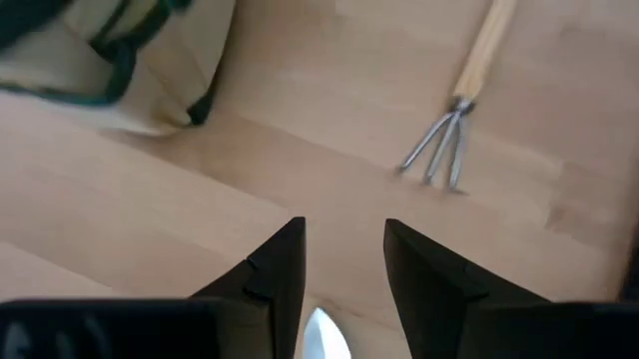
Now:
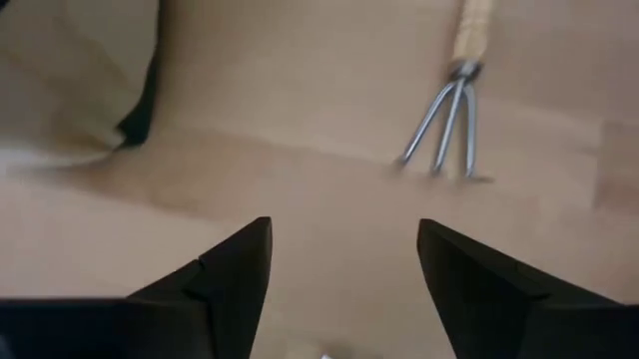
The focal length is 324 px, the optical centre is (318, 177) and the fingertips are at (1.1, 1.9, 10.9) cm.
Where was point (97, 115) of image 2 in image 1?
[177, 99]
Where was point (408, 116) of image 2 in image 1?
[412, 134]
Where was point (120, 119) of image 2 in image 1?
[191, 104]
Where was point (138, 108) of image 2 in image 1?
[204, 97]
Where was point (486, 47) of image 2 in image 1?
[481, 89]
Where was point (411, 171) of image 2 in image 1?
[407, 177]
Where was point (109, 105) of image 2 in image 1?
[186, 94]
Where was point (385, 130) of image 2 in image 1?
[392, 142]
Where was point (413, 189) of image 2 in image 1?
[406, 192]
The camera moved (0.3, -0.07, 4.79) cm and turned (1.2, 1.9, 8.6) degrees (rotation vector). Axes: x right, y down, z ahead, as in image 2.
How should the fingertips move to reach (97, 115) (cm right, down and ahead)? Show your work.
Match in image 1: (177, 99)
Lens distortion: small
Without the rotation = (177, 99) rotated by (-1.2, -1.9, -8.6) degrees = (155, 128)
Parallax in x = 155 − 97 = 58 px
Pixels from centre = 155 − 318 = -163 px
Depth = (focal length × move right − pixels from centre × move ahead) ÷ parallax = (324 × 0.3 − (-163) × 4.79) ÷ 58 = (97.2 − (-780.77)) ÷ 58 = 877.97 ÷ 58 = 15.1 cm
Right of the camera = (x − centre x) × depth ÷ focal length = (97 − 318) × 15.1 ÷ 324 = -10.3 cm
Down from the camera = (y − centre y) × depth ÷ focal length = (115 − 177) × 15.1 ÷ 324 = -2.9 cm
From the fingertips = (right, down, depth) − fingertips = (-10.3, -2.9, 15.1) − (1.1, 1.9, 10.9) = (-11.4, -4.8, 4.2) cm
Would closing now pinch that exact spot? no
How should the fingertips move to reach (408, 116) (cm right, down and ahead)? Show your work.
Match in image 1: (412, 134)
Lens distortion: small
Without the rotation = (412, 134) rotated by (-1.2, -1.9, -8.6) degrees = (393, 129)
Parallax in x = 393 − 408 = -15 px
Pixels from centre = 393 − 318 = 75 px
Depth = (focal length × move right − pixels from centre × move ahead) ÷ parallax = (324 × 0.3 − 75 × 4.79) ÷ (-15) = (97.2 − 359.25) ÷ (-15) = -262.05 ÷ (-15) = 17.5 cm
Right of the camera = (x − centre x) × depth ÷ focal length = (408 − 318) × 17.5 ÷ 324 = 4.9 cm
Down from the camera = (y − centre y) × depth ÷ focal length = (116 − 177) × 17.5 ÷ 324 = -3.3 cm
From the fingertips = (right, down, depth) − fingertips = (4.9, -3.3, 17.5) − (1.1, 1.9, 10.9) = (3.8, -5.2, 6.6) cm
Would closing now pinch that exact spot? no
